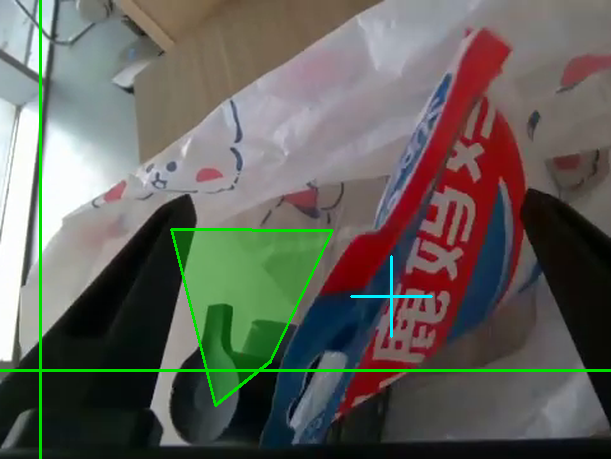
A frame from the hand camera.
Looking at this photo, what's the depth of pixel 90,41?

~249.4 cm

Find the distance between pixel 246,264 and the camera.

~28.3 cm

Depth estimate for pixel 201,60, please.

~46.4 cm

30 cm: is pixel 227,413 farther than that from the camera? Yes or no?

No

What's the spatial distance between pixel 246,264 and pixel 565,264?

~21.6 cm

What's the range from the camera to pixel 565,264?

~9.0 cm

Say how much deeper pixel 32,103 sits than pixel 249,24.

~200.7 cm

